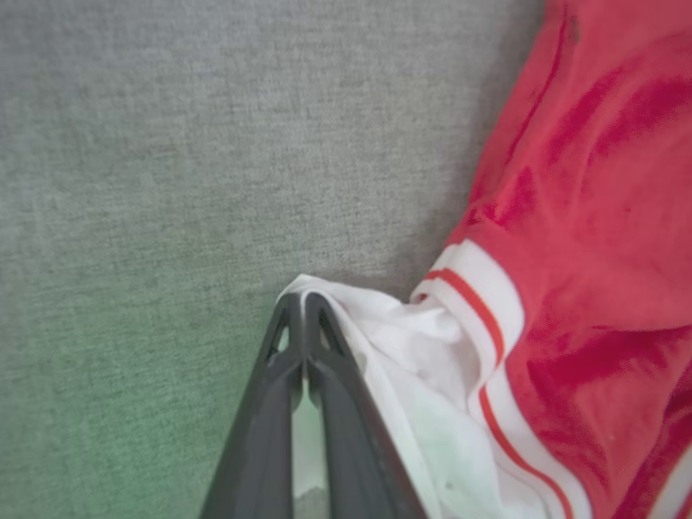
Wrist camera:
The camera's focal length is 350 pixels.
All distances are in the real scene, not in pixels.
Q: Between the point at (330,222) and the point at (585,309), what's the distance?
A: around 98 mm
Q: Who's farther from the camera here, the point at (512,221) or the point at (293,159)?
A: the point at (512,221)
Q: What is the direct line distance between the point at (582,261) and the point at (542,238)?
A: around 15 mm
